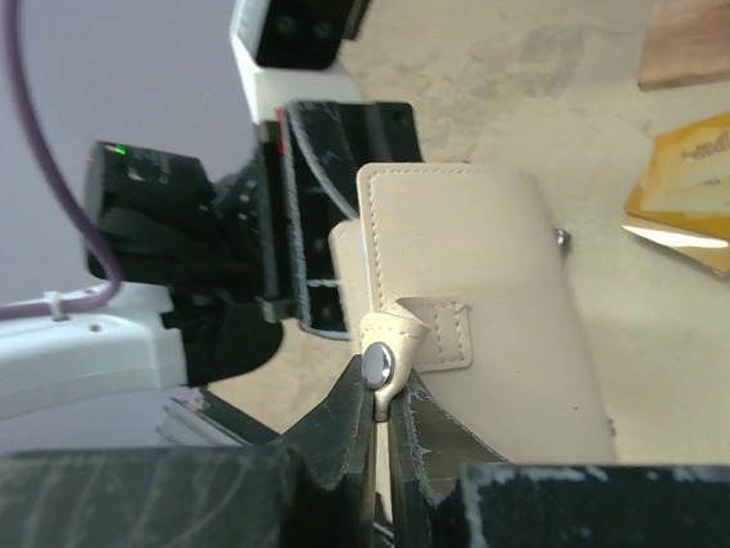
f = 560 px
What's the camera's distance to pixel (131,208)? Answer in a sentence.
The distance from the camera to pixel (131,208) is 27.9cm.

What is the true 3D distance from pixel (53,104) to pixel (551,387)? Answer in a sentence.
From pixel (53,104) to pixel (551,387) it is 67.1cm.

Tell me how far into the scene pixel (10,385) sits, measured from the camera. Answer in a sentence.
Relative to the camera, pixel (10,385) sits at a depth of 30.6cm.

